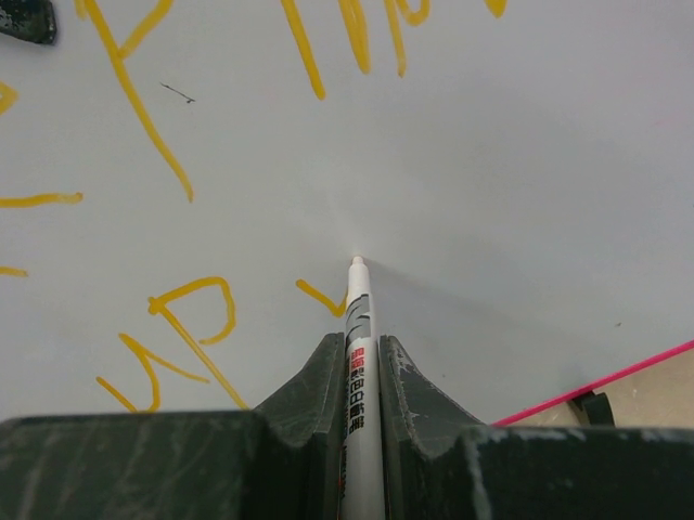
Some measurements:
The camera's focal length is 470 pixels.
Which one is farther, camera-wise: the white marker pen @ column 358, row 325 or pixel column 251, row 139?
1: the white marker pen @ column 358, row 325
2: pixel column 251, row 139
2
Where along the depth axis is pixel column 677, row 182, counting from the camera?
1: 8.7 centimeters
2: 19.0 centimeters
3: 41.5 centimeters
2
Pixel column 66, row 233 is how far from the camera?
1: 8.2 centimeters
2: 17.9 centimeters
2
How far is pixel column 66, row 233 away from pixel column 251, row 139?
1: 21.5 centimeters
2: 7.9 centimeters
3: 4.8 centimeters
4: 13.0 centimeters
2
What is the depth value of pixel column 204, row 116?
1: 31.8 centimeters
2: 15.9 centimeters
2
